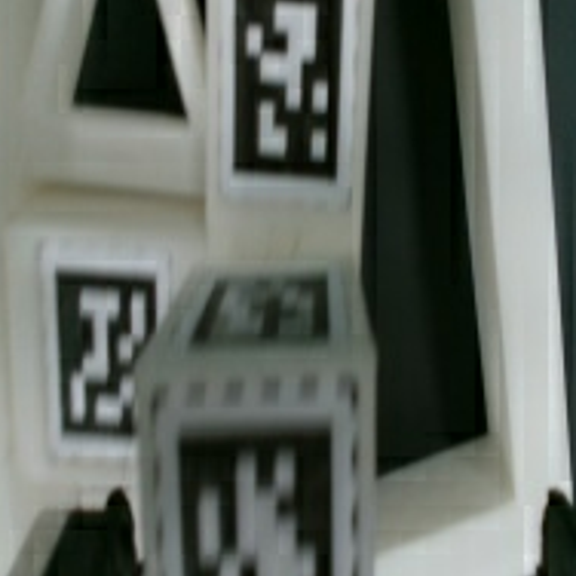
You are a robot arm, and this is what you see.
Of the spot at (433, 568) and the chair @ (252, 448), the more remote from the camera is the spot at (433, 568).
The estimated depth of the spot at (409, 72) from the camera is 0.182 meters.
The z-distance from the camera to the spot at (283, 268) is 0.094 meters.
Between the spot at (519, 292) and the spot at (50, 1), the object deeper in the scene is the spot at (519, 292).
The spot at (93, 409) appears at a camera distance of 0.101 meters.
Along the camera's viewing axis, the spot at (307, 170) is 0.091 meters out.
